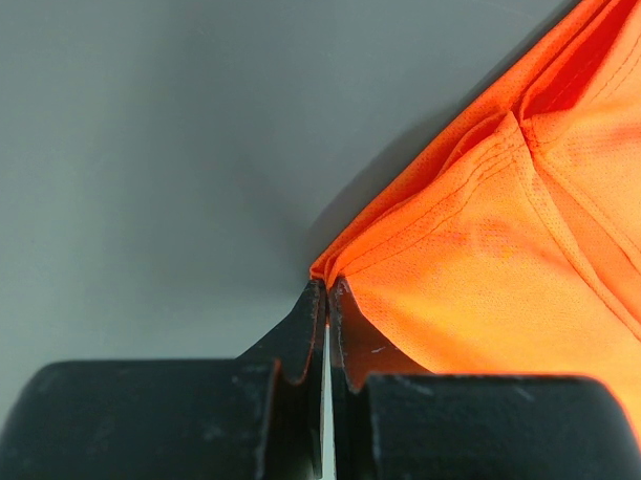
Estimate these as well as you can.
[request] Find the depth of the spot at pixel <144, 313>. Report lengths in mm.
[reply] Roughly 144mm.
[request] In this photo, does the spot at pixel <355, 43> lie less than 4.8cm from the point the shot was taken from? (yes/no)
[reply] No
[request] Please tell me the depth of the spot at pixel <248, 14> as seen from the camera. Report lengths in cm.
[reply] Roughly 11.0cm.
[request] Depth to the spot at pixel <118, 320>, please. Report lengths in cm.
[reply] I'd say 14.3cm.
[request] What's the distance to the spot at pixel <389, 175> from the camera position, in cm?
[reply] That's 13.9cm.
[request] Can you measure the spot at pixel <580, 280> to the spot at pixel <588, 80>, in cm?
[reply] The distance is about 7.2cm.
